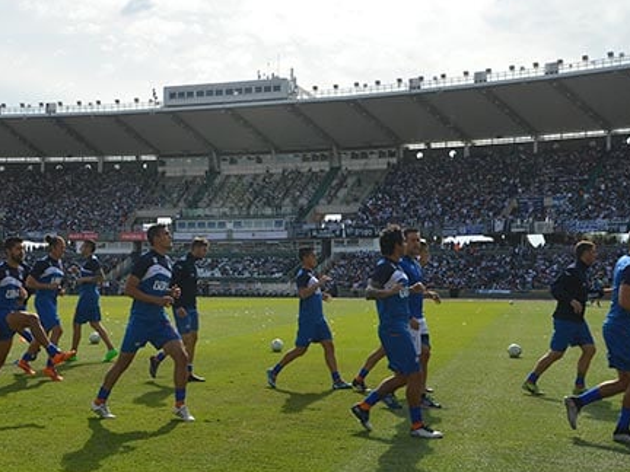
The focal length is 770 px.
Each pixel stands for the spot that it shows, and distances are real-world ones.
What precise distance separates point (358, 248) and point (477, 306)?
20.8m

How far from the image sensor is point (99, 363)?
13875 mm

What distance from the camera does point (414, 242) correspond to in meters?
10.5

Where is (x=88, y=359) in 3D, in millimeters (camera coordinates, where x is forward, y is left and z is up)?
(14594, 4402, -2403)

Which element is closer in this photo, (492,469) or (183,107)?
(492,469)

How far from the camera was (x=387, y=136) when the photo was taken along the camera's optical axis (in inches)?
2486

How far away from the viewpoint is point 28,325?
30.9 feet

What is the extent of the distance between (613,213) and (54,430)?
52434mm

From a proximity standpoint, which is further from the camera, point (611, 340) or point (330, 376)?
point (330, 376)

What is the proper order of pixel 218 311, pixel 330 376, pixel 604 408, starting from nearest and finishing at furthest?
pixel 604 408 < pixel 330 376 < pixel 218 311

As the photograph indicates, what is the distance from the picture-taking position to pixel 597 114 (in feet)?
186

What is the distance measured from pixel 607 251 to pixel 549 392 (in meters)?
47.0

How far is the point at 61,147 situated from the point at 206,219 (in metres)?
15.1

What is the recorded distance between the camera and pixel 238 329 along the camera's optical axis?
22.5 metres

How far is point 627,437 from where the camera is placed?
8.38 m

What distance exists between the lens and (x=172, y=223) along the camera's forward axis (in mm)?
64538

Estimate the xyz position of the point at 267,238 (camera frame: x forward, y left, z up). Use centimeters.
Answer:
(6276, 389, -18)

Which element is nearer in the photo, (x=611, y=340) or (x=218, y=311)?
(x=611, y=340)

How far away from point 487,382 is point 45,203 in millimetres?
60162

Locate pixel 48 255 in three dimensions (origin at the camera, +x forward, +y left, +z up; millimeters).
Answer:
(12621, 4492, -331)

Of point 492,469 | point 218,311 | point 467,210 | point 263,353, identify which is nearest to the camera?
point 492,469

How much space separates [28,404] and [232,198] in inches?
2243

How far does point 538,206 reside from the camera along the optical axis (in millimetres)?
58029
